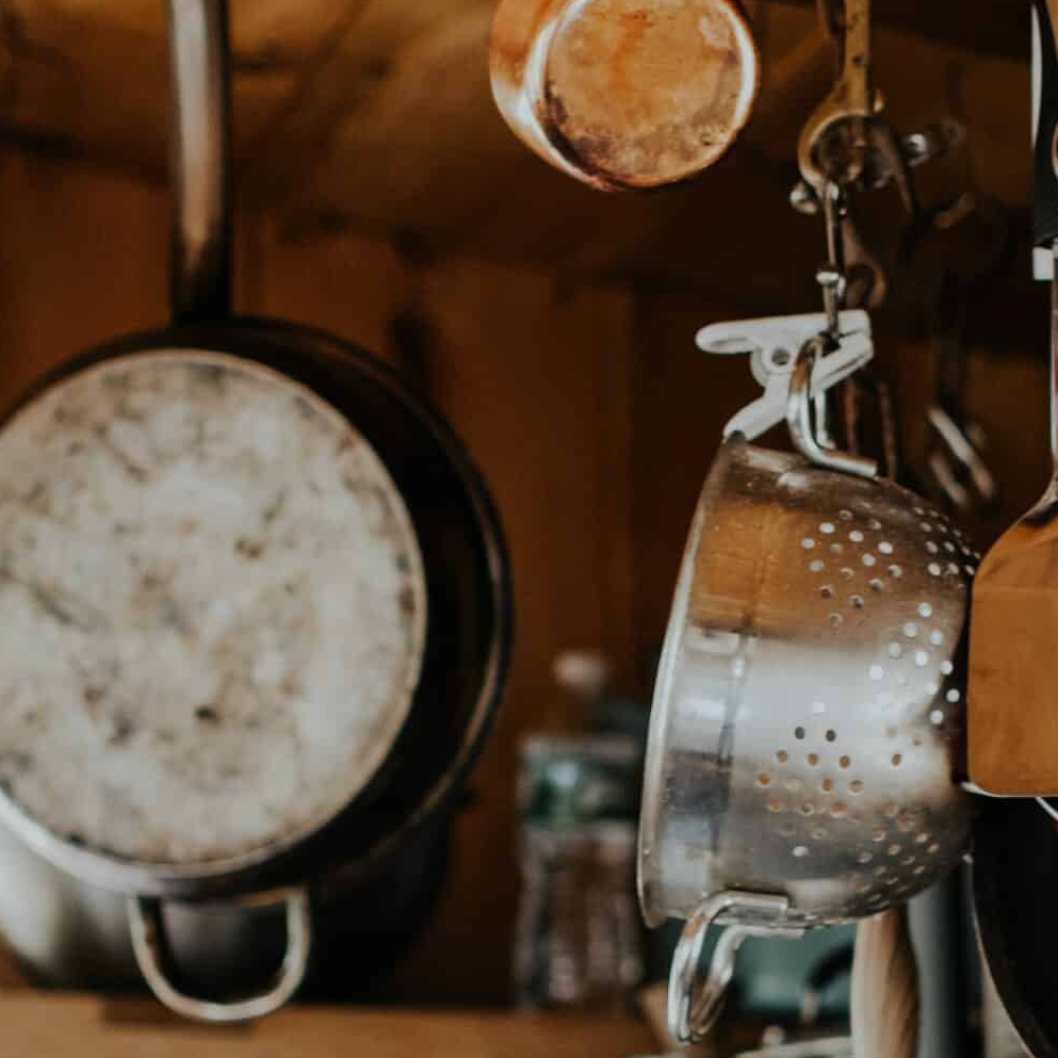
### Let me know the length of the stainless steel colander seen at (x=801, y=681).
About 28.2 centimetres

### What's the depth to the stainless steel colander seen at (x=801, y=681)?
About 170.8 centimetres

